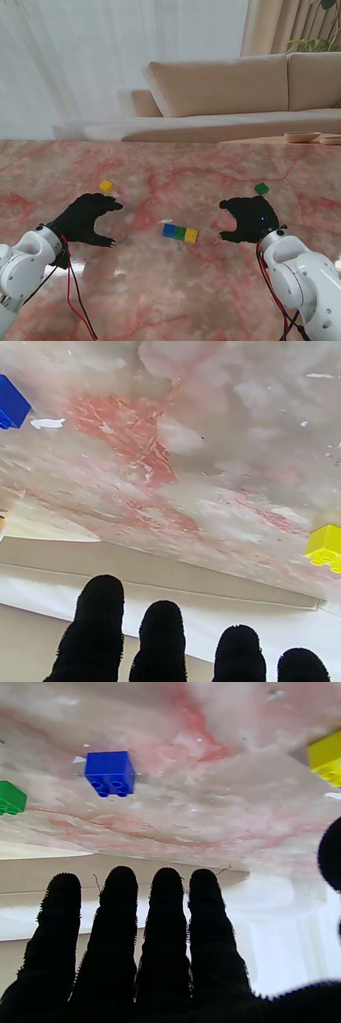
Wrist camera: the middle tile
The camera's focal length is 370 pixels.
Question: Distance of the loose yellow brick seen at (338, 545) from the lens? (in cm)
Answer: The depth is 26.8 cm.

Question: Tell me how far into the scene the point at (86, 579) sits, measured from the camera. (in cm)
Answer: The depth is 59.3 cm.

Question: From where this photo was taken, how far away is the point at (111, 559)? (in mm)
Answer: It's 594 mm away.

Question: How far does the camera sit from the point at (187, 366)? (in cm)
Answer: I'd estimate 17.1 cm.

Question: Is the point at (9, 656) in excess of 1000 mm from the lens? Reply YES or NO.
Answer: NO

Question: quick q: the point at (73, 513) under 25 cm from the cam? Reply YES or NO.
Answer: NO

